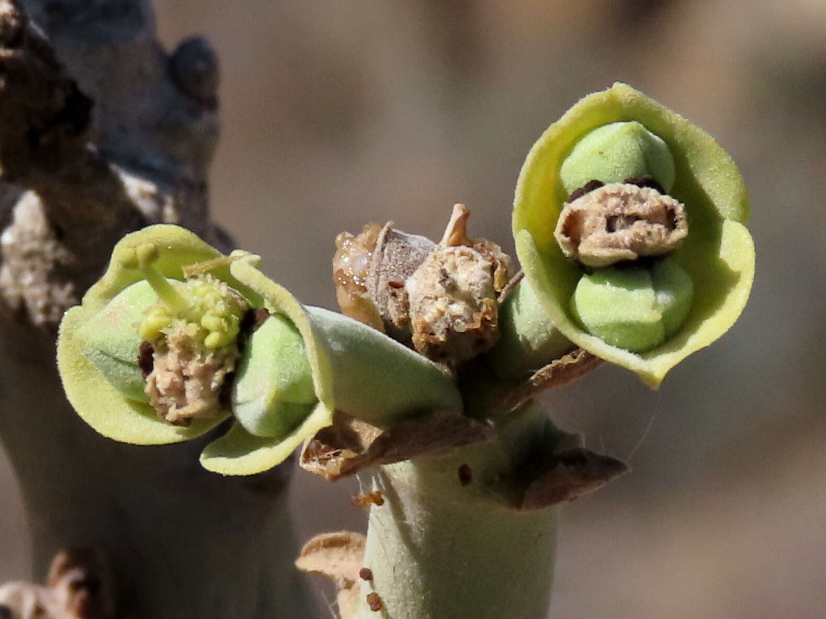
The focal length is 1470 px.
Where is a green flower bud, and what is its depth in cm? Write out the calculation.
Position in the image: (210, 327)
Edge pixels: (64, 321), (461, 403)
Span in pixels = √((461 - 64)² + (403 - 321)²) = 405 px
Physical span ≈ 1.1 cm
Depth = focal length · physical span / span in pixels = 1470 · 1.1 / 405 = 4.0 cm
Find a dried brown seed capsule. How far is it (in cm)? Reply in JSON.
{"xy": [457, 295], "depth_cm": 4.2}
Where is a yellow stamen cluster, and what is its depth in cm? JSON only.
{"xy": [188, 302], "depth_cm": 4.0}
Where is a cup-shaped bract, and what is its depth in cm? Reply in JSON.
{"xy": [696, 252], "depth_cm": 4.1}
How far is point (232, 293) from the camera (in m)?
0.04
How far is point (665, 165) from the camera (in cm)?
4.0
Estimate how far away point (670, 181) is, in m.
0.04
